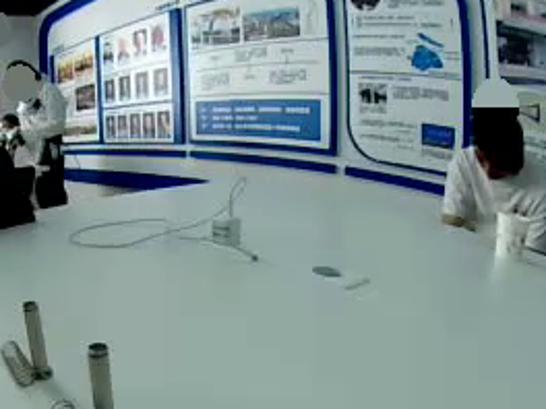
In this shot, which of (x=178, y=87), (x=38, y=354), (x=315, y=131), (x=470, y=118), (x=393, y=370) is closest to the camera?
(x=38, y=354)

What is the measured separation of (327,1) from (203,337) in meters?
2.387

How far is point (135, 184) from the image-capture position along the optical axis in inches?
143.73

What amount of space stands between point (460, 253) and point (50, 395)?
0.698 metres

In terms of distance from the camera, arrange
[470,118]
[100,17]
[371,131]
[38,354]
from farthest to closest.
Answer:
[100,17], [371,131], [470,118], [38,354]

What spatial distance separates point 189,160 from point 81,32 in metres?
1.933

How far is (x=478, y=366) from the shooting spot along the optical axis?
0.339 m

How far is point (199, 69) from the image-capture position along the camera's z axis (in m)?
2.987

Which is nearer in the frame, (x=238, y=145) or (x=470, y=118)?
(x=470, y=118)

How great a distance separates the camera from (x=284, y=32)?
2.521 metres

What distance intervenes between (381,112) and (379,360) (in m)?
2.083

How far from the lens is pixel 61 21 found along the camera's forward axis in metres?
4.019

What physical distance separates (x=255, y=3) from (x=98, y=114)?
6.612 ft

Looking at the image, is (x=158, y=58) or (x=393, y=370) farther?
(x=158, y=58)

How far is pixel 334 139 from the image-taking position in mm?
2464

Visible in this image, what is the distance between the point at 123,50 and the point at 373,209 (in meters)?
3.132

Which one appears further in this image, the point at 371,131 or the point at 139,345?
the point at 371,131

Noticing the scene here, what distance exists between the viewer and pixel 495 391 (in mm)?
300

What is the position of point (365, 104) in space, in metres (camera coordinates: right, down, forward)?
(0.511, -0.557, 2.304)

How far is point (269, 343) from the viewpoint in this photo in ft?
1.134

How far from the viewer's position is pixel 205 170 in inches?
123.09

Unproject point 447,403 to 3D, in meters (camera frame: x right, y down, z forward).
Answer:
(0.136, 0.131, 0.278)

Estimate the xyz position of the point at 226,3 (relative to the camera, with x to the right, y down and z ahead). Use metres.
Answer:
(-0.217, -1.379, 2.732)
